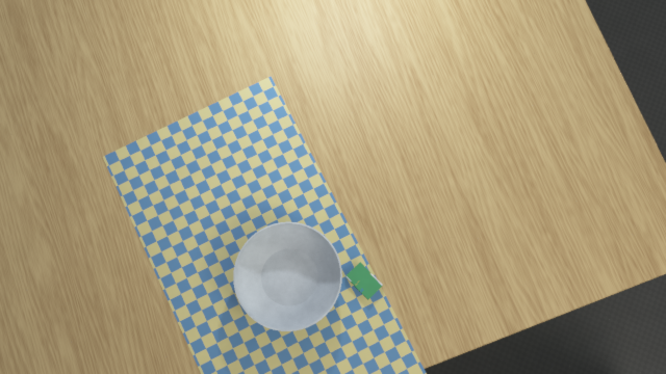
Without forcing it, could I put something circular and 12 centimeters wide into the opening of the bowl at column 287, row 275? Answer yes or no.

Yes.

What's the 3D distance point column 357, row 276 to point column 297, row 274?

10 centimeters.

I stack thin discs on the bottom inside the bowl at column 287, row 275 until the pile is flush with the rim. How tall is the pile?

4 centimeters.

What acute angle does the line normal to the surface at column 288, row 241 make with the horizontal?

61 degrees.

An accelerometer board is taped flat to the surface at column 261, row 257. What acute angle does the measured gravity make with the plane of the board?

62 degrees.

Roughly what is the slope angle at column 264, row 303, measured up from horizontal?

30 degrees.

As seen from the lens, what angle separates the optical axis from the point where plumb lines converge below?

11 degrees.

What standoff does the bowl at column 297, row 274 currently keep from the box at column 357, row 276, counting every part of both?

2 centimeters.

